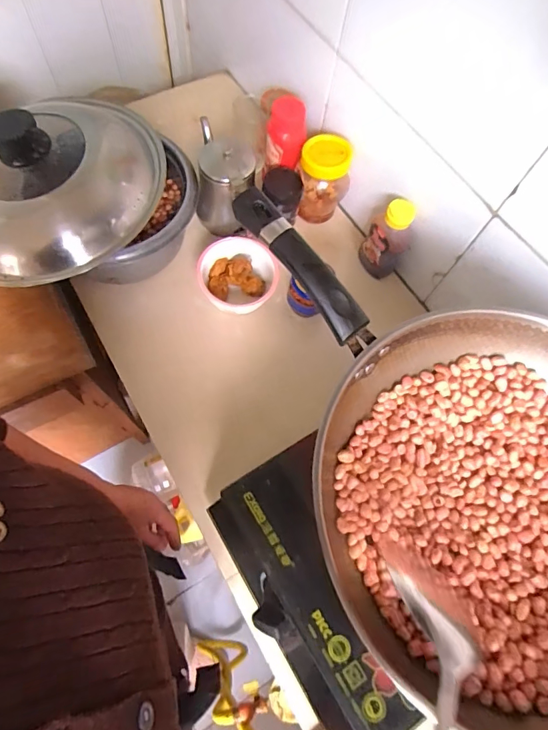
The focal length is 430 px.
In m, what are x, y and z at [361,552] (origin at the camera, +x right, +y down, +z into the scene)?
(0.079, 0.171, 0.406)

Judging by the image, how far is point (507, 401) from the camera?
47.0 cm

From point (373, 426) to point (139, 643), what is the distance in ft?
0.947

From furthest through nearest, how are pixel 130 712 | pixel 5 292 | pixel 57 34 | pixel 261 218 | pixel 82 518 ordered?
1. pixel 57 34
2. pixel 5 292
3. pixel 261 218
4. pixel 82 518
5. pixel 130 712

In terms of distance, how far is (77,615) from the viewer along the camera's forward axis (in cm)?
23.2

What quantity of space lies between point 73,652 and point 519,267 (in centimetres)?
59.2

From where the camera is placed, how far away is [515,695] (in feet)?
1.172

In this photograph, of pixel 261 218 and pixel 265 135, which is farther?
pixel 265 135

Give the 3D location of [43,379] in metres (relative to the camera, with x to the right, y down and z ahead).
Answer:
(-0.344, 0.021, 0.625)

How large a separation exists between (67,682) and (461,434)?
40.6cm

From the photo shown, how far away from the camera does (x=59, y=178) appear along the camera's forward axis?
60.0 cm

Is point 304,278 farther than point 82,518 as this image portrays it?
Yes

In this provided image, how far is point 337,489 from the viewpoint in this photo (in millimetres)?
420

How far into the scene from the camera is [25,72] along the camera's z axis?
106.1 cm

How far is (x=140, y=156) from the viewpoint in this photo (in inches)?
25.94

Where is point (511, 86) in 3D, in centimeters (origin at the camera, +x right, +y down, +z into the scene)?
(31.3, -37.0, 58.0)

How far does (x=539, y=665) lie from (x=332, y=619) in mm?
184

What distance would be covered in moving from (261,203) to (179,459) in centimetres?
39.0

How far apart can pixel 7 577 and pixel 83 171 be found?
1.922 feet

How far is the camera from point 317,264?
0.408 m

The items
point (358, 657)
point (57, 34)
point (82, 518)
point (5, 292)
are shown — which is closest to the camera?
point (82, 518)

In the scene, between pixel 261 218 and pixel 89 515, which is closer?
pixel 89 515

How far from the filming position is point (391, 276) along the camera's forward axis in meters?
0.788
